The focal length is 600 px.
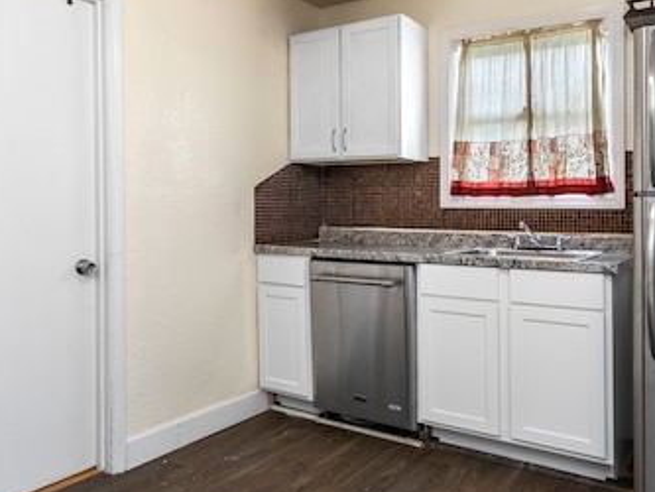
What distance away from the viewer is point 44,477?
2619 millimetres

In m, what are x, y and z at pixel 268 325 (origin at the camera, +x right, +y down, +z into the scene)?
(-0.33, 0.45, 3.49)

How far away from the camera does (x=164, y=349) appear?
2984mm

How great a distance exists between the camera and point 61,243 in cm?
262

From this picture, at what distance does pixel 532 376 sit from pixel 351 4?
2598 mm

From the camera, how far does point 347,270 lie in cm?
315

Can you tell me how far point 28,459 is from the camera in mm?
2559

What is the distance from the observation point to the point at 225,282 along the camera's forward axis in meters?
3.32

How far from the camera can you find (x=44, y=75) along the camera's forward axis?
253 centimetres

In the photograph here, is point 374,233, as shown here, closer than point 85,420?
No

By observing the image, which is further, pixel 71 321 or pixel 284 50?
pixel 284 50

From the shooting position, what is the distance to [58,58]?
8.43ft

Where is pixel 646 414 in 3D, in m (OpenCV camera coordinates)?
(1.11, 0.58, 2.06)

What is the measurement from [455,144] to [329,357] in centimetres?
142

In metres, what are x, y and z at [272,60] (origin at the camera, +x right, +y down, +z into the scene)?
(-0.32, -1.12, 3.60)

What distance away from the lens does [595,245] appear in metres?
2.98

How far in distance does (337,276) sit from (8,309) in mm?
1490

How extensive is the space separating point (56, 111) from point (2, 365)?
104 centimetres

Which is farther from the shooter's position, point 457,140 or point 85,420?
point 457,140

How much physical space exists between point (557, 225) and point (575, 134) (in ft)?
1.60

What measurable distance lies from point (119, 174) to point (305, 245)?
1.19 meters
